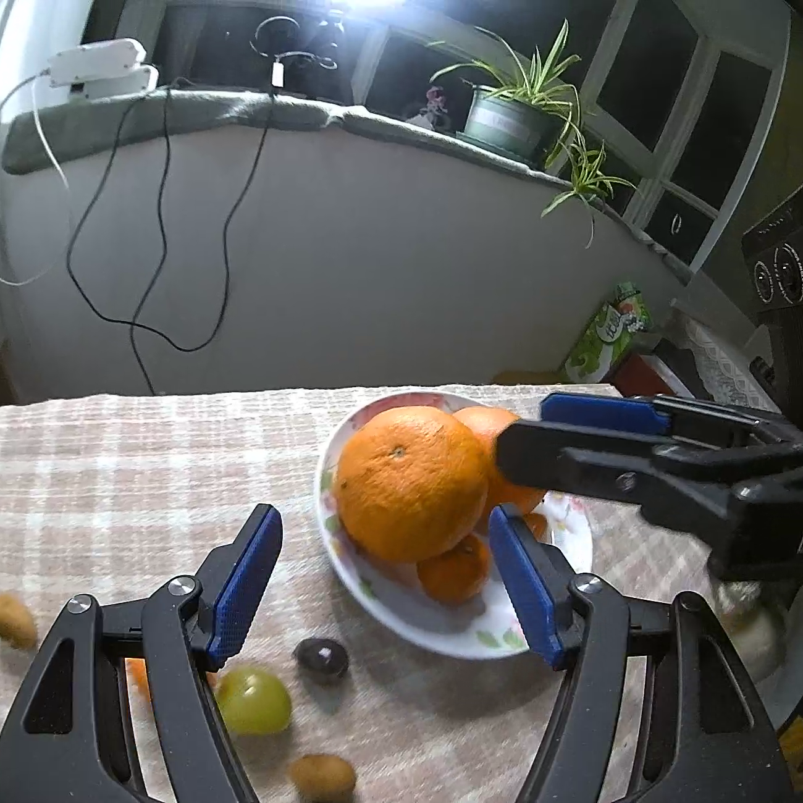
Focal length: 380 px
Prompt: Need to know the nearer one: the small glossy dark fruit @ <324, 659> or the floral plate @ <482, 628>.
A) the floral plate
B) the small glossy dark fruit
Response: B) the small glossy dark fruit

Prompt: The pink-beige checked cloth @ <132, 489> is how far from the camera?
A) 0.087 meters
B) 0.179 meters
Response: B) 0.179 meters

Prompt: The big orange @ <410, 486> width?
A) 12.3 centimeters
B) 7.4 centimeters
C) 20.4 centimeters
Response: B) 7.4 centimeters

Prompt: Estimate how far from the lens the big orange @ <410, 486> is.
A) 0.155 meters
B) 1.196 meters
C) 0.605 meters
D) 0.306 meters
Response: A) 0.155 meters

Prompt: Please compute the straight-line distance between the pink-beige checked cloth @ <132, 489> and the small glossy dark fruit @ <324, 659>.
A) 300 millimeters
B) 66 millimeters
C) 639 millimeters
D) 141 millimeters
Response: D) 141 millimeters

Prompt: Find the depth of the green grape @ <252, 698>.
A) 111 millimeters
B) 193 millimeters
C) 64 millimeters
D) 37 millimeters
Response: A) 111 millimeters

